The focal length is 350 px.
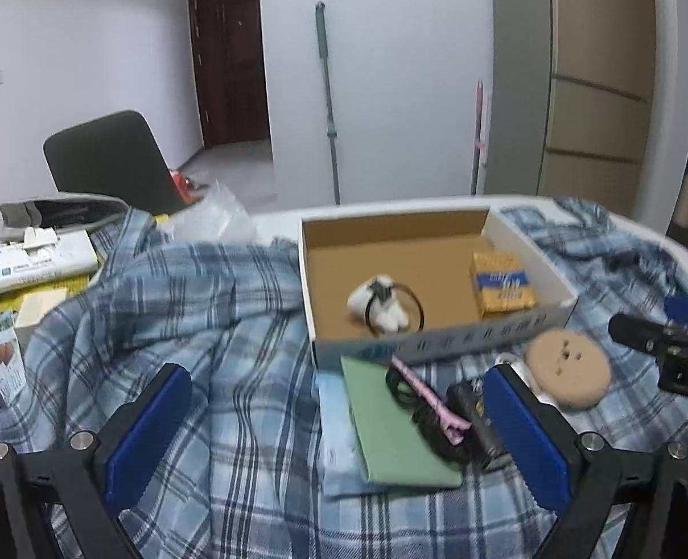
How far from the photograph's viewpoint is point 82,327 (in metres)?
0.21

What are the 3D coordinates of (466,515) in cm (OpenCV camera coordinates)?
(7.4, 14.2, 16.6)

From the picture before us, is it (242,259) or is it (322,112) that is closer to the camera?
(242,259)

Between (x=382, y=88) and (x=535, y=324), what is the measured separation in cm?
125.7

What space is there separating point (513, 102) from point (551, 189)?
1.239ft

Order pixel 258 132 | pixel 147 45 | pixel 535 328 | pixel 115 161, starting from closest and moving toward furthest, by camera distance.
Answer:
pixel 535 328
pixel 115 161
pixel 147 45
pixel 258 132

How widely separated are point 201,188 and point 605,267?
2915 mm

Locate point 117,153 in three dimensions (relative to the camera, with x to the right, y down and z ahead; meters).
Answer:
(-0.595, -0.325, 0.735)

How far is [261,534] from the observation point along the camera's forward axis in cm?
16.0

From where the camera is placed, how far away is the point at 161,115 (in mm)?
2633

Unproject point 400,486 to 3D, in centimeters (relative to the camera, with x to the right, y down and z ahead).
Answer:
(3.4, 12.6, 18.4)

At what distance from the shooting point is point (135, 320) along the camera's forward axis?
0.26m

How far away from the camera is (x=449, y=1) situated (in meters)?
1.02

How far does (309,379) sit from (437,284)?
165 mm

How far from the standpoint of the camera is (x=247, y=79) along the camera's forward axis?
3.33m

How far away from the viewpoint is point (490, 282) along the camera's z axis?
322 mm

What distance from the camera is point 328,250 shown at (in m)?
0.40

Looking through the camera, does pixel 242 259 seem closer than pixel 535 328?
No

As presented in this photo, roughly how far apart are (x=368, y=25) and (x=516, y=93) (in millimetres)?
620

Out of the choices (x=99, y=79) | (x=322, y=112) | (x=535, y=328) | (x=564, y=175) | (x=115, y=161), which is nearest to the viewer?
(x=535, y=328)

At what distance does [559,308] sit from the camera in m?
0.26

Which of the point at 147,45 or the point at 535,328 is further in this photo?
the point at 147,45

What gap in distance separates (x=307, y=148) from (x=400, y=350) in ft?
4.20
